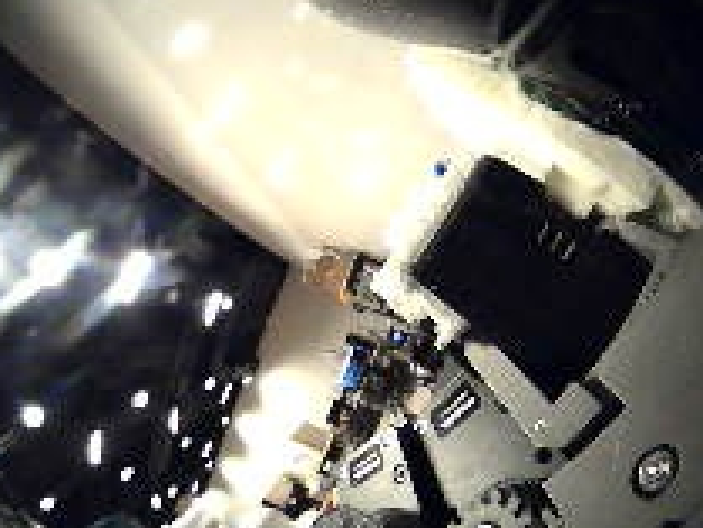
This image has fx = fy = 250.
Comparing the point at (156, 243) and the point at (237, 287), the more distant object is the point at (237, 287).
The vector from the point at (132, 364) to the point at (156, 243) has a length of 6.6 feet.
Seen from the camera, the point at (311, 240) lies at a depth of 10.4 feet.
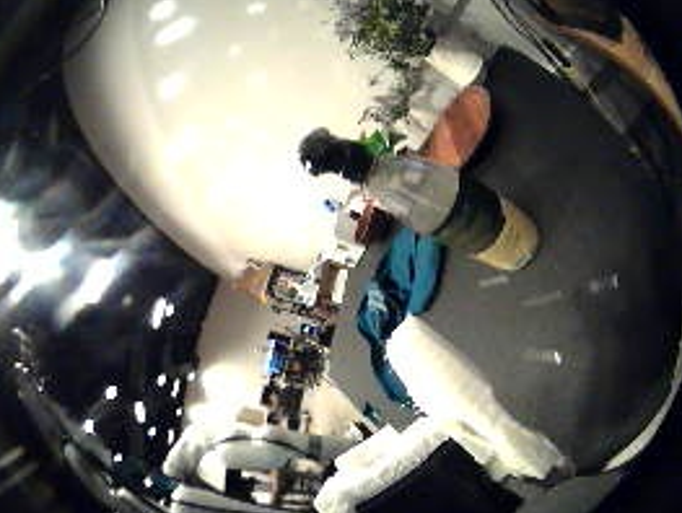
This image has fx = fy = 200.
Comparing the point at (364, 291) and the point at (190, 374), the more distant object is the point at (190, 374).
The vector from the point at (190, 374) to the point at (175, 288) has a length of 9.5 feet.
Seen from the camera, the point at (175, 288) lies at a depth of 12.9 feet.
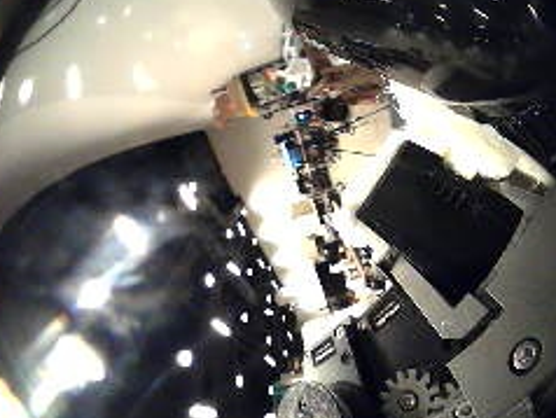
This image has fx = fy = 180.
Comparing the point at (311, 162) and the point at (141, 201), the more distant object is the point at (311, 162).
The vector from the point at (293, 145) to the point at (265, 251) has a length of 14.0 feet.
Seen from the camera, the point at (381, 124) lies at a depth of 6.0 feet.
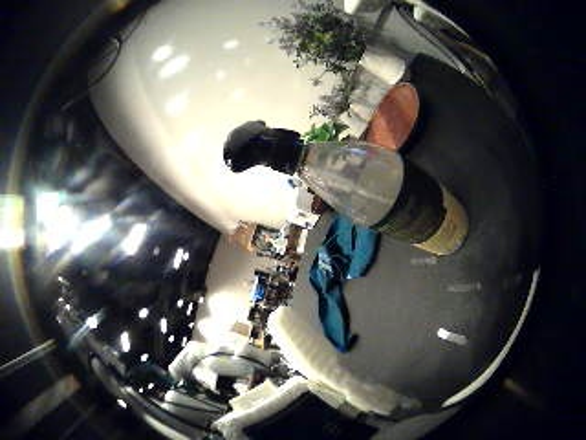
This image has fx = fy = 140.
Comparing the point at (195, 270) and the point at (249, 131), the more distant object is the point at (195, 270).
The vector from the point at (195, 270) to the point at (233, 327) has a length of 9.0 feet.
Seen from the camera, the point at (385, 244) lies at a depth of 0.9 feet.
